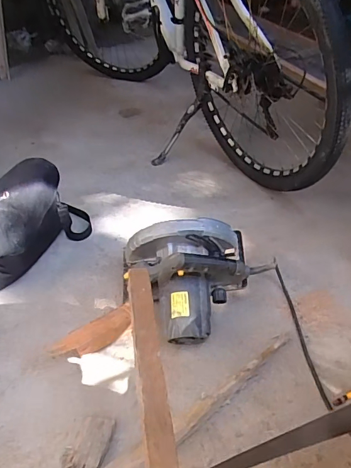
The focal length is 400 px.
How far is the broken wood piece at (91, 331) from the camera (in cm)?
80.4
